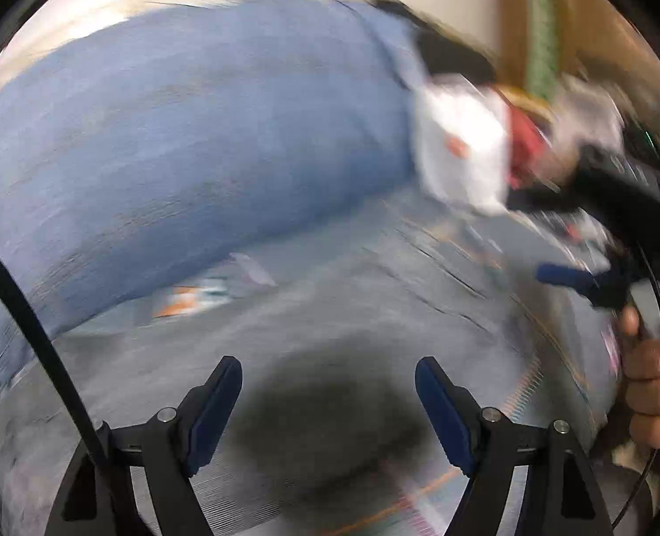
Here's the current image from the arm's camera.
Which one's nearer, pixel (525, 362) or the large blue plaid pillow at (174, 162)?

Pixel (525, 362)

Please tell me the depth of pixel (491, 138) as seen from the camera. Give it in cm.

35.4 centimetres

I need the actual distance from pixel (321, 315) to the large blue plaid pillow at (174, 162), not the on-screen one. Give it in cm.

26.9 centimetres

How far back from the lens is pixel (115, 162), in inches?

9.5 inches

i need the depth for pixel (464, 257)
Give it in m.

0.302 metres

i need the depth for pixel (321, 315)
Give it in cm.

24.2 centimetres

